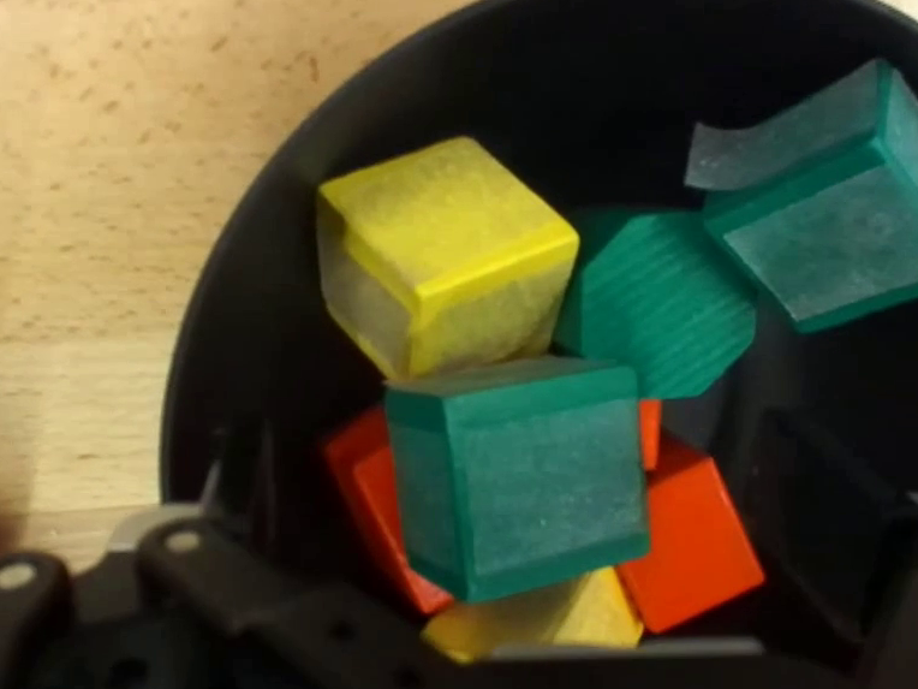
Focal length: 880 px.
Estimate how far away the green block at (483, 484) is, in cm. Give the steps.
Real span ≈ 4.6 cm
Opposite edges: (398, 497), (641, 460)
Span in pixels = √((641 − 398)² + (497 − 460)²) = 246 px
Distance from the camera = focal length × real span ÷ span in pixels = 880 × 4.6 ÷ 246 = 16.5 cm
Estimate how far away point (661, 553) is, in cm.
19.5
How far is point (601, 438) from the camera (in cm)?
15.9
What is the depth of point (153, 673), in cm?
10.8
